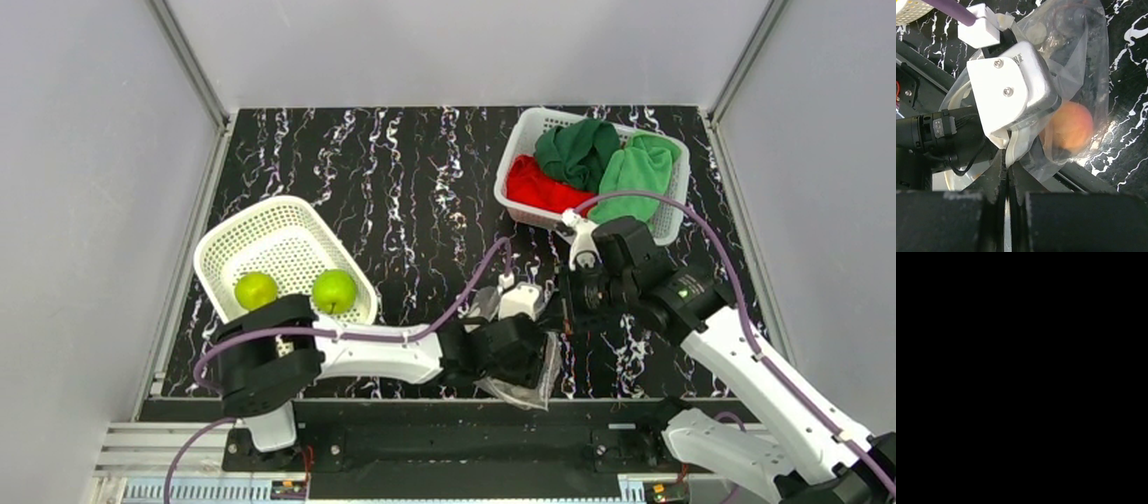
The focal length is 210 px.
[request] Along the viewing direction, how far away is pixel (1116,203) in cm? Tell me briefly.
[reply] The camera sees pixel (1116,203) at a depth of 3.4 centimetres.
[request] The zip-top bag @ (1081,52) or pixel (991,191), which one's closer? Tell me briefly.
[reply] Of pixel (991,191) and the zip-top bag @ (1081,52), the camera is closer to pixel (991,191).
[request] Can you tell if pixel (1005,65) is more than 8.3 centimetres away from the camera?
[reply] Yes
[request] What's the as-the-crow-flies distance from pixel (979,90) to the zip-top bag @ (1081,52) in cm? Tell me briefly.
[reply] Pixel (979,90) and the zip-top bag @ (1081,52) are 19.6 centimetres apart.
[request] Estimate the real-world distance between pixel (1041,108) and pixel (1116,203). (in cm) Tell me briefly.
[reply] Going straight from pixel (1041,108) to pixel (1116,203) covers 8.9 centimetres.
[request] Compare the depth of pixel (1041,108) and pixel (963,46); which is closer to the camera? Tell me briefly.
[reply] Between pixel (963,46) and pixel (1041,108), the nearer to the camera turns out to be pixel (1041,108).
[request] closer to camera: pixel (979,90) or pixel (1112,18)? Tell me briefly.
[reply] Checking pixel (979,90) against pixel (1112,18), the one with less depth is pixel (979,90).
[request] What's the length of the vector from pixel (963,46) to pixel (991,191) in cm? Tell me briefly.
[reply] Pixel (991,191) lies at a distance from pixel (963,46) of about 34.0 centimetres.
